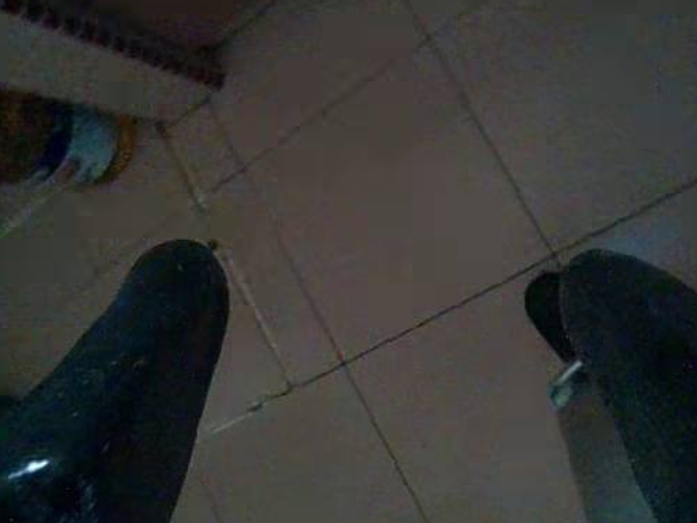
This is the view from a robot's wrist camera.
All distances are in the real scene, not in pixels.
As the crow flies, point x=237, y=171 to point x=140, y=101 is fifteen centimetres.
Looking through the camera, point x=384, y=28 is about sixty-eight centimetres away.
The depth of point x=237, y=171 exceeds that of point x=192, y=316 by sixty-nine centimetres.
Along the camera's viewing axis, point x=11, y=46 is fifty-two centimetres out.
